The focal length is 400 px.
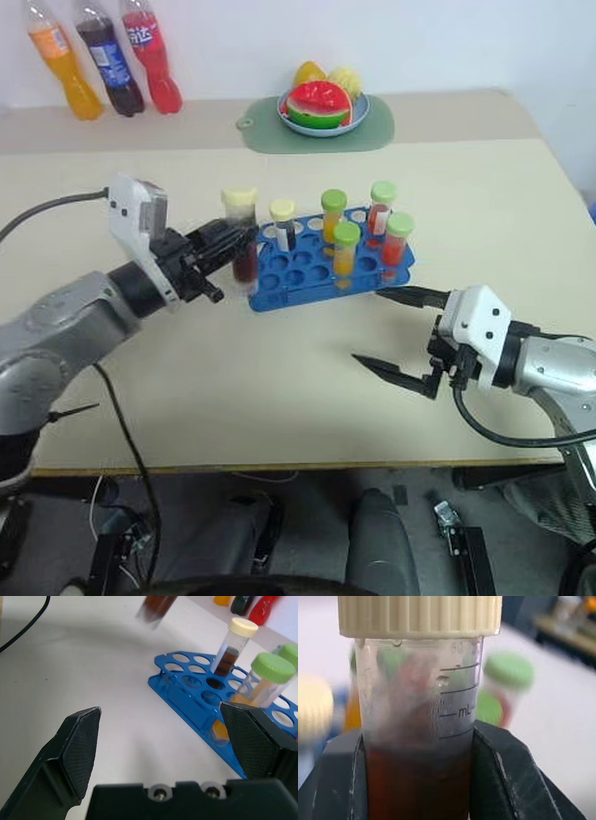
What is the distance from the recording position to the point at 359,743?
89mm

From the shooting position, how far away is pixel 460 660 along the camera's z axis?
0.080 m

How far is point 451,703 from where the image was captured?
3.20 inches

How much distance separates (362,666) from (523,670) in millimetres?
224

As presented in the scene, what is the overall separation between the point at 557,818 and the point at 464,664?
0.032m

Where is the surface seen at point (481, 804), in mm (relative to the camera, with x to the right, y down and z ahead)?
(7, 19, 83)

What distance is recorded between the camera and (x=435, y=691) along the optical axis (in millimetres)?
79

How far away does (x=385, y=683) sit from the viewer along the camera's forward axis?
8.0 cm

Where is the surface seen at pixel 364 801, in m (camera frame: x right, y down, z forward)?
(-0.017, 0.019, 0.083)

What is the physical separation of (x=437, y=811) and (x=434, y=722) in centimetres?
2.0

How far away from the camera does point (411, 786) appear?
84mm

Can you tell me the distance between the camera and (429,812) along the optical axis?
3.37 inches

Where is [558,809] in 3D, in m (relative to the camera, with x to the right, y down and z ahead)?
(0.018, 0.016, 0.069)

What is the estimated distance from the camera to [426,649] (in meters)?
0.076

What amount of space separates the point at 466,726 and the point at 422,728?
1.0 cm

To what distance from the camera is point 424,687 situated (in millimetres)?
79
